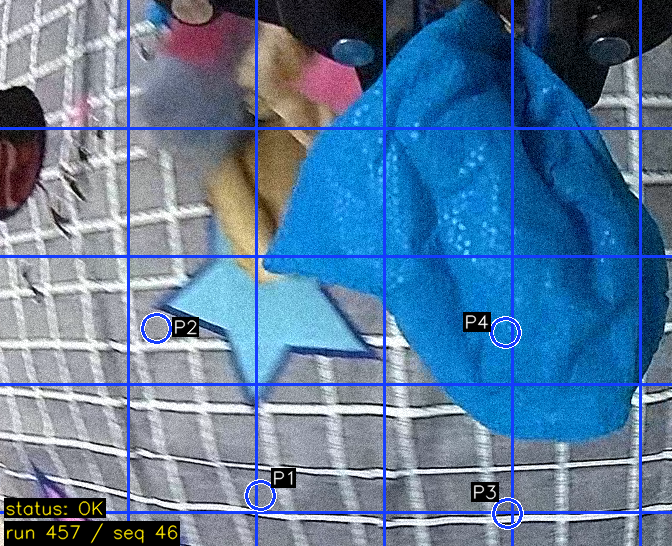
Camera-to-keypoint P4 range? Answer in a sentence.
Keypoint P4 is at a depth of 7.5 centimetres.
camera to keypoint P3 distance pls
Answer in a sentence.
Looking through the camera, keypoint P3 is about 15.2 centimetres away.
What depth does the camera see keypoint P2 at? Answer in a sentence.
Along the camera's viewing axis, keypoint P2 is 17.2 centimetres out.
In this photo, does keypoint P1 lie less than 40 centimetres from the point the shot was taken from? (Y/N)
Y.
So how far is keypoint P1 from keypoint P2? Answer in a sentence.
The distance from keypoint P1 to keypoint P2 is 6.9 centimetres.
